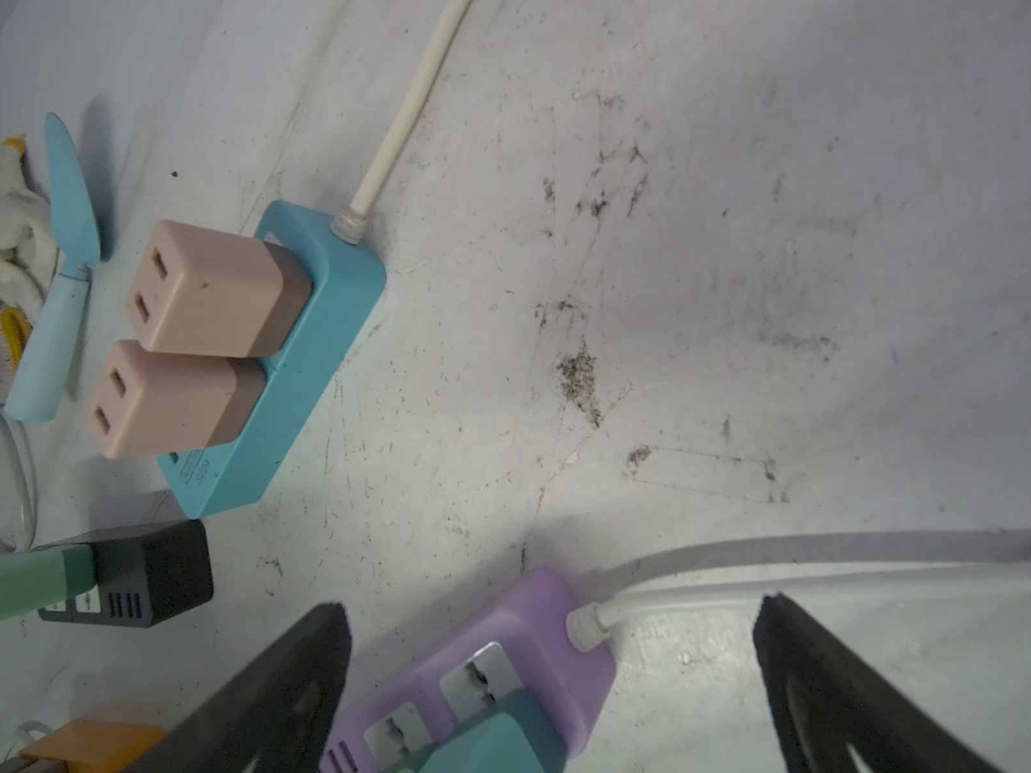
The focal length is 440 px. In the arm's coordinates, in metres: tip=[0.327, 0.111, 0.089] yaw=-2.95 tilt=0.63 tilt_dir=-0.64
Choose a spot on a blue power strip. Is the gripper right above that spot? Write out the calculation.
Blue power strip: at (310, 373)
Spot straight below the gripper: (631, 516)
Offset right in the image ≈ -0.151 m
Offset up in the image ≈ 0.049 m
Image right, in the arm's axes = (cos(yaw), sin(yaw)) = (cos(-2.95), sin(-2.95)) = (-0.982, -0.190)
Image up, in the arm's axes = (-sin(yaw), cos(yaw)) = (0.190, -0.982)
Move = offset right × image right + offset up × image up = -0.151 × (-0.982, -0.190) + 0.049 × (0.190, -0.982) = (0.158, -0.019) m
New position = tip + move = (0.327, 0.111) + (0.158, -0.019) = (0.485, 0.092) m
Length of the move = √(0.158² + (-0.019)²) = 0.159 m
Lined up (within 0.02 m)? 0.159 ≥ 0.02, so no
